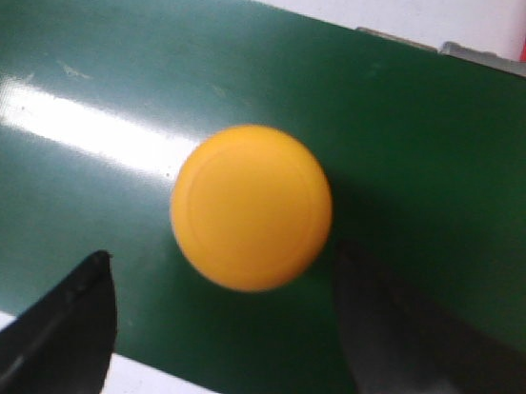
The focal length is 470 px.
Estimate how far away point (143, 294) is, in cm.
17.8
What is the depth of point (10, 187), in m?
0.185
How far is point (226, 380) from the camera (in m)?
0.174
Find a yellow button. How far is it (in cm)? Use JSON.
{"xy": [252, 206], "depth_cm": 11.2}
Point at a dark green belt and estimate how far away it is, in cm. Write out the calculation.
Pixel: (60, 51)
Opposite edges: (156, 368), (261, 5)
Apparent span = sqrt((261 - 156)^2 + (368 - 5)^2) = 378 px
Actual span: about 14.4 cm
Depth = focal length * actual span / apparent span = 470 * 14.4 / 378 = 17.9 cm
